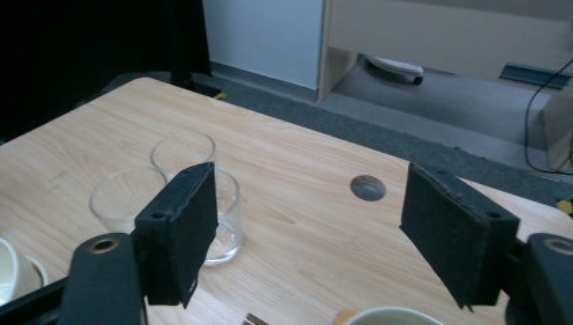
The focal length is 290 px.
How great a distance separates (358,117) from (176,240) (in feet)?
5.15

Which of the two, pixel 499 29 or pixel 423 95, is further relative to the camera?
pixel 423 95

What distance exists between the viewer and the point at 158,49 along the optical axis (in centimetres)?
158.5

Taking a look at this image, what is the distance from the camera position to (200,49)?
1.53 meters

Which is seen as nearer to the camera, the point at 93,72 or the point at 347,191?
the point at 347,191

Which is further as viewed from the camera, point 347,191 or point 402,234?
point 347,191

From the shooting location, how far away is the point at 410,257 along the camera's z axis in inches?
13.08

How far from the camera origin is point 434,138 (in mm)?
1424

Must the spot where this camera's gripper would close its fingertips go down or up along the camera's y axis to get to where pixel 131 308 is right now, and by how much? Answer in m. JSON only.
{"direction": "down", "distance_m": 0.017}

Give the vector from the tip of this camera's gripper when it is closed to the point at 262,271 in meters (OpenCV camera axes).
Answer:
(-0.034, 0.112, 0.208)

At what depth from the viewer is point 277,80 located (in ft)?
5.64

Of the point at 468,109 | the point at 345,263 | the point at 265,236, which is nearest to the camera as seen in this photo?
the point at 345,263

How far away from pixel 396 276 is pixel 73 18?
4.938 feet

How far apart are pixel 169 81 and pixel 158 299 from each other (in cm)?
177.4

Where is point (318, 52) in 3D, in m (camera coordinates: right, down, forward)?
(0.169, -0.568, 1.513)

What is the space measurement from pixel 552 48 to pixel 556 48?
0.01 metres

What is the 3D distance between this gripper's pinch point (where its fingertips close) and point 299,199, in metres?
0.29

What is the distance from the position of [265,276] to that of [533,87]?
54.57 inches

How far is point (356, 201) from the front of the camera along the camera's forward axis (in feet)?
1.29

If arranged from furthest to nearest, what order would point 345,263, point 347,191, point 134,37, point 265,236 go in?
1. point 134,37
2. point 347,191
3. point 265,236
4. point 345,263

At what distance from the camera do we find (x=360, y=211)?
380 mm

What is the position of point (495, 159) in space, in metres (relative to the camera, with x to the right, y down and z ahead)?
(0.952, -0.015, 1.322)

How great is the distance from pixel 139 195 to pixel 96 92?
1357 millimetres

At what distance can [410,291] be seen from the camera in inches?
11.98

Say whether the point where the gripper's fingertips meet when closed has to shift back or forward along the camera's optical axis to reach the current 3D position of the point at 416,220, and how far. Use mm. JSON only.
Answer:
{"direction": "back", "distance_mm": 21}

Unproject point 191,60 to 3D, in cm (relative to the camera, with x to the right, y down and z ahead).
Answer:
(-51.3, -55.4, 159.2)

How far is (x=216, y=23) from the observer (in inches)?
66.36
